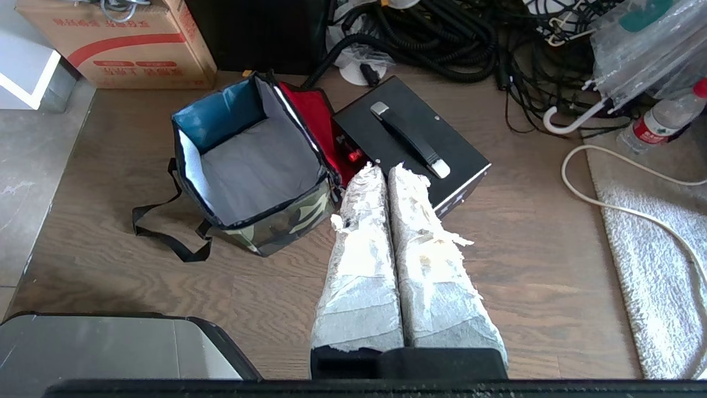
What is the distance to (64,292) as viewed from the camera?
709 millimetres

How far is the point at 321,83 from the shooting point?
2.948 feet

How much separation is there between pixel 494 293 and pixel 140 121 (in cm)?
90.2

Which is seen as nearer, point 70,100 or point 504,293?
point 504,293

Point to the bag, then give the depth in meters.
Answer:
(254, 172), 0.797 meters

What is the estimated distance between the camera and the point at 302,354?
2.155 ft

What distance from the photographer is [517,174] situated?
0.784 meters

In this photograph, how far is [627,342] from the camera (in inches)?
25.78

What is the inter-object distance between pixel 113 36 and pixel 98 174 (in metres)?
0.306

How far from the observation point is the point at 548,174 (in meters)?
0.782

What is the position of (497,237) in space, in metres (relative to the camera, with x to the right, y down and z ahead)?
(0.296, 0.075, 0.730)

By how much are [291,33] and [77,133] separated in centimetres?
58.2

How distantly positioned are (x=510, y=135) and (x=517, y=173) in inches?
3.93

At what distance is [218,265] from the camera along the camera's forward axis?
724 mm

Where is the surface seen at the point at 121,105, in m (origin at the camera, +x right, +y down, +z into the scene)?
(-0.585, -0.242, 0.884)

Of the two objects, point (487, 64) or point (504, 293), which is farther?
point (487, 64)

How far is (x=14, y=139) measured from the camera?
0.852 m
